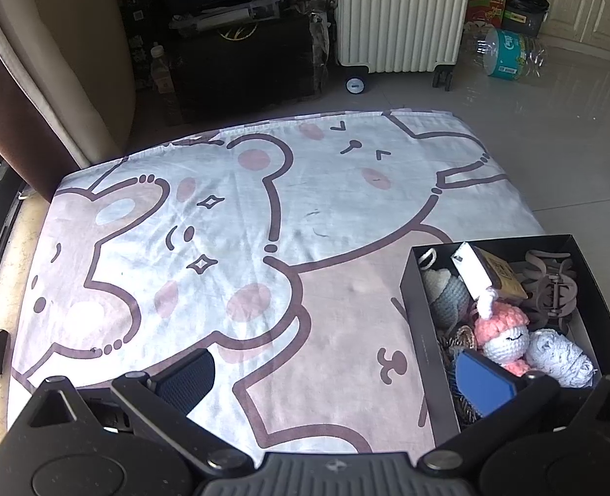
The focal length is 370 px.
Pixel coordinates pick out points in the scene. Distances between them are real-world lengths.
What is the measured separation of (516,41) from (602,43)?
3.566 feet

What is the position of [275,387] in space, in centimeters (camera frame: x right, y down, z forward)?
(-2.9, 12.8, 32.1)

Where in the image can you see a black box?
(603,297)

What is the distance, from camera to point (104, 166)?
54.2cm

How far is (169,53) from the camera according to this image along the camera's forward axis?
2.404ft

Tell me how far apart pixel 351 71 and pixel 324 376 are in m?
0.839

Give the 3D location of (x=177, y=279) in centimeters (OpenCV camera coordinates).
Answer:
(-14.5, 3.4, 40.0)

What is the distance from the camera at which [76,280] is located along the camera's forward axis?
41.6 cm

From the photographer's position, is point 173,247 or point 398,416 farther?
point 173,247

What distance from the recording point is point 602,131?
0.861 metres

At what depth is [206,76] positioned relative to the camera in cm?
77.7

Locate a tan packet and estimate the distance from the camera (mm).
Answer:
(498, 274), 301 mm

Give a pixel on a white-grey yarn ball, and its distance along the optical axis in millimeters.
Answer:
(560, 358), 272 millimeters

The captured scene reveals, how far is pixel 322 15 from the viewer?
2.522ft

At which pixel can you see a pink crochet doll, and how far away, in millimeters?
[502,333], 277 millimeters

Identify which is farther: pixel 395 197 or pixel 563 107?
pixel 563 107

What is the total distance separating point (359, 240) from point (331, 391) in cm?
17.7

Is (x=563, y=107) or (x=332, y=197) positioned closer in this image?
(x=332, y=197)

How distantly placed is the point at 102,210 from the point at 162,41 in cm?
51.4

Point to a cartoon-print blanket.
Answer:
(218, 242)

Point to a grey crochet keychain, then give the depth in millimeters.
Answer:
(446, 294), 312 millimeters

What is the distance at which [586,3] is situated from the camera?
1.074 m

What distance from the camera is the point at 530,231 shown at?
1.373 ft
